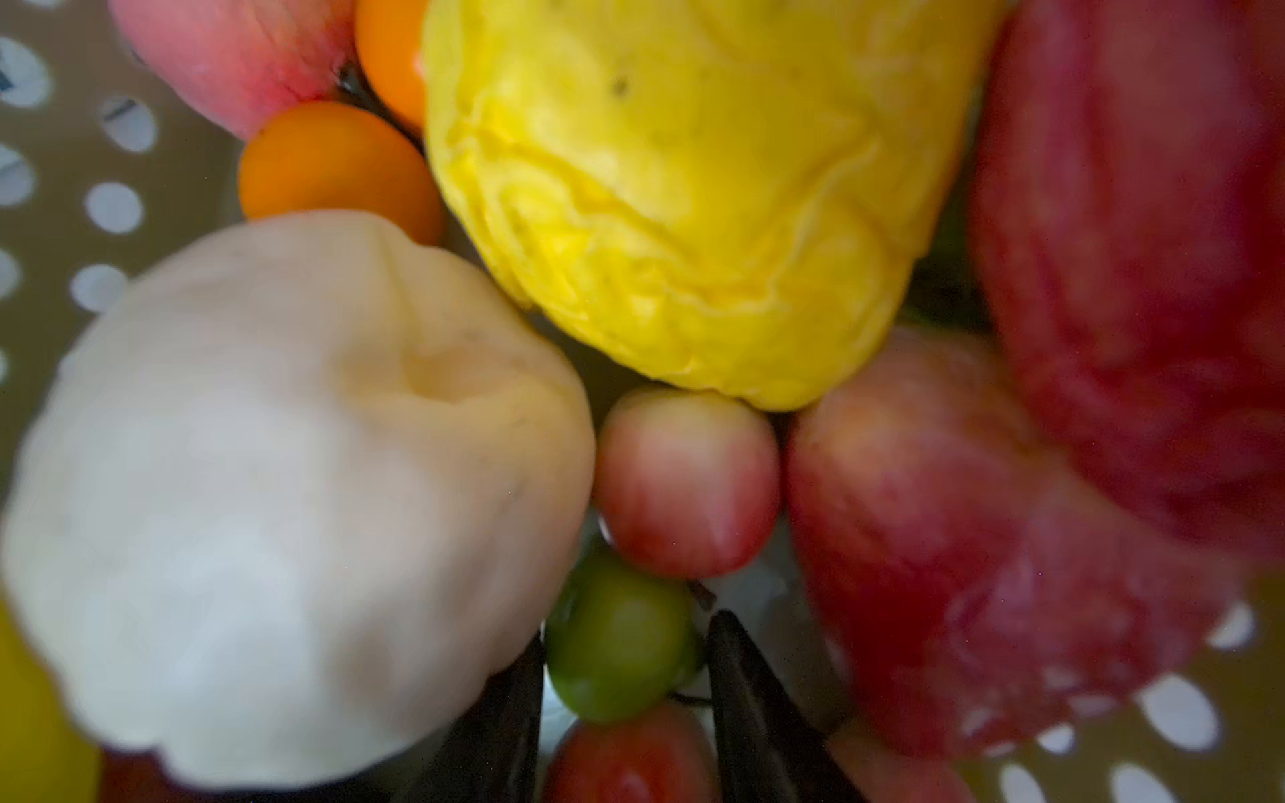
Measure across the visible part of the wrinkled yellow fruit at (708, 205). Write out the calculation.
Physical size ≈ 6.2 cm
Endpoints: (448, 205), (941, 205)
Apparent size = 941 − 448 = 493 px
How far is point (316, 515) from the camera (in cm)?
4.4
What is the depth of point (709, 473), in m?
0.07
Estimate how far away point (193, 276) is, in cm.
5.1
